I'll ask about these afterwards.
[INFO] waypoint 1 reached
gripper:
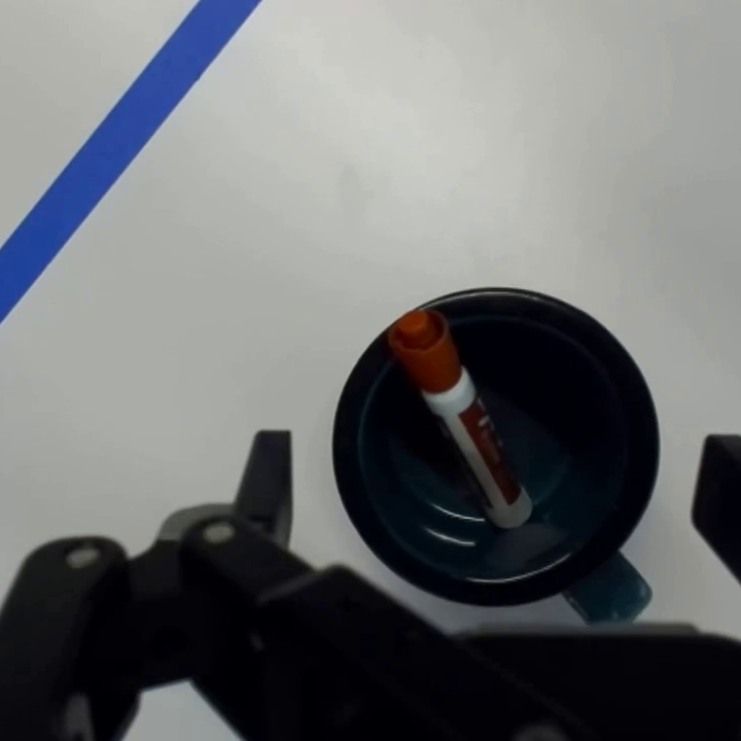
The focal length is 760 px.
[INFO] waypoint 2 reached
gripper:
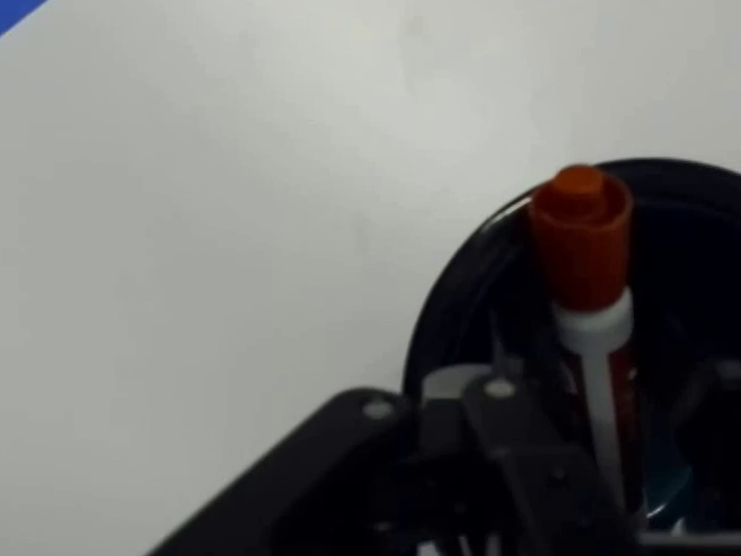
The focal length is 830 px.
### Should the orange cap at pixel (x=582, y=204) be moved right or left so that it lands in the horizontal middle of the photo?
left

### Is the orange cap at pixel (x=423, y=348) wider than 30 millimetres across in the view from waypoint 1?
nope

